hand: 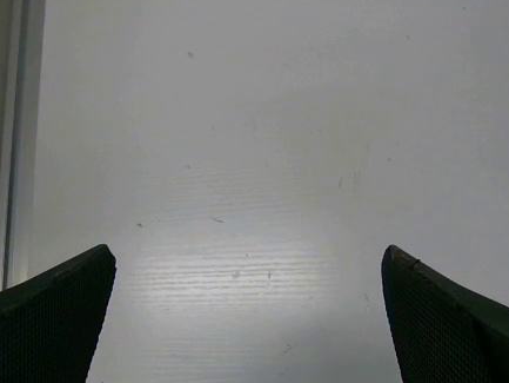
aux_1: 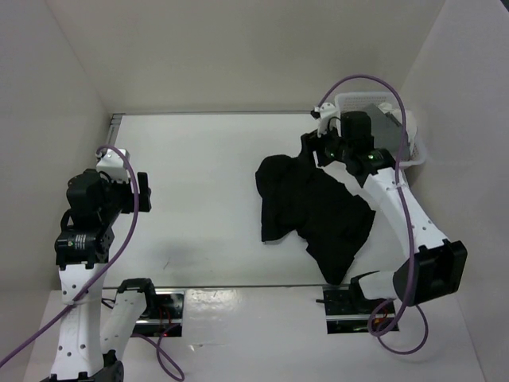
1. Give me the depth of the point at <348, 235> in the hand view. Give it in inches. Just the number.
16.1
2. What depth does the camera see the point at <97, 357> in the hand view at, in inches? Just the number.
15.7
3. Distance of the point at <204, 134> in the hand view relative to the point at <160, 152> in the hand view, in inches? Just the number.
1.8
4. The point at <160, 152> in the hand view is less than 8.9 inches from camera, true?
Nope
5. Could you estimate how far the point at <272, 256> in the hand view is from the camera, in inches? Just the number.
16.1
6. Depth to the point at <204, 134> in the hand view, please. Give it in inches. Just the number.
17.5
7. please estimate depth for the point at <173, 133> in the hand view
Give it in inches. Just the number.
17.6
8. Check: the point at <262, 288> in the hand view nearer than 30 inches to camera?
Yep
